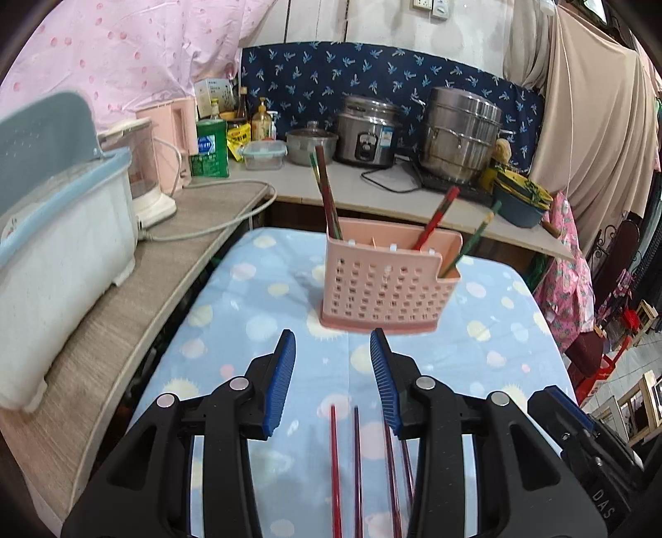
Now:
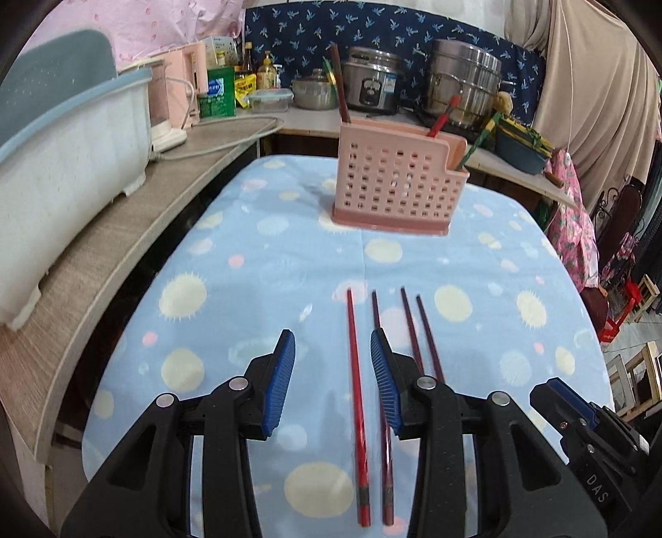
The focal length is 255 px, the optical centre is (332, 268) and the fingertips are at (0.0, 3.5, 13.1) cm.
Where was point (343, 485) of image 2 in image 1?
out of view
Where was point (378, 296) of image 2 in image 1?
[360, 410]
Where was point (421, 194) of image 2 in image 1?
[409, 302]
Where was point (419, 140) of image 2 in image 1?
[409, 255]
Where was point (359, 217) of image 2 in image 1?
[346, 322]
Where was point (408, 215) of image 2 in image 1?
[395, 320]
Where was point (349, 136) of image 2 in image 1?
[336, 253]
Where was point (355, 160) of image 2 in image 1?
[342, 275]
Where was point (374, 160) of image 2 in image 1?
[362, 275]
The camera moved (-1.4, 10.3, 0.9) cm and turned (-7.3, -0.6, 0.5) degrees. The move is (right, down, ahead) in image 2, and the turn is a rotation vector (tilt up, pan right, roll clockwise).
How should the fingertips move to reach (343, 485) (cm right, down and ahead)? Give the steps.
Same point in image 1: out of view, so can't triangulate
Estimated depth ≈ 14.5 cm
Right of the camera ≈ 0.9 cm
Down from the camera ≈ 16.9 cm
Offset = (right, down, depth) − fingertips = (0.9, 16.9, 14.5) − (0.0, 3.5, 13.1) = (0.9, 13.4, 1.4) cm
If I closed now, would that point be between the fingertips? no
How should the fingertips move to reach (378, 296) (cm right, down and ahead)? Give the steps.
Same point in image 1: (360, 410)
Lens distortion: too large to triangulate
Estimated depth ≈ 27.8 cm
Right of the camera ≈ 5.2 cm
Down from the camera ≈ 3.1 cm
Offset = (right, down, depth) − fingertips = (5.2, 3.1, 27.8) − (0.0, 3.5, 13.1) = (5.2, -0.4, 14.7) cm
If I closed now, would that point be between the fingertips? no
